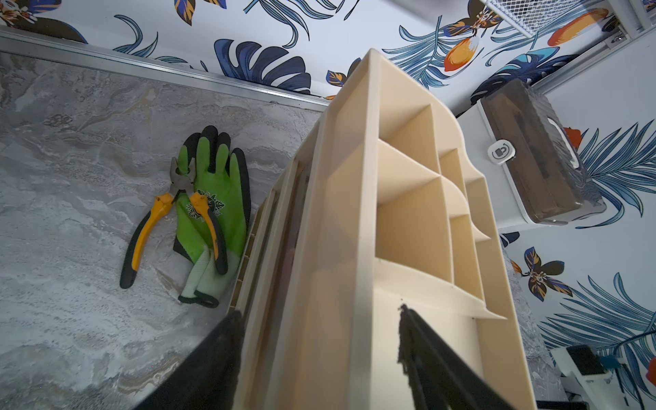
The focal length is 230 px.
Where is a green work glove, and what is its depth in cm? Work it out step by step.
Pixel: (222, 173)
Edge pixels: (208, 306), (216, 130)
Span in the image = sqrt((216 - 208)**2 + (306 - 130)**2) = 176 px
Actual span ~ 23.6 cm
Depth = focal length * actual span / span in the image = 230 * 23.6 / 176 = 30.8 cm
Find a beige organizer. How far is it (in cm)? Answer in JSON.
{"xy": [374, 231], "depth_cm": 9.2}
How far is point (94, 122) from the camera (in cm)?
29.9
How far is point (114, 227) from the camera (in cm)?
27.2
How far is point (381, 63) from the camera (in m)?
0.136
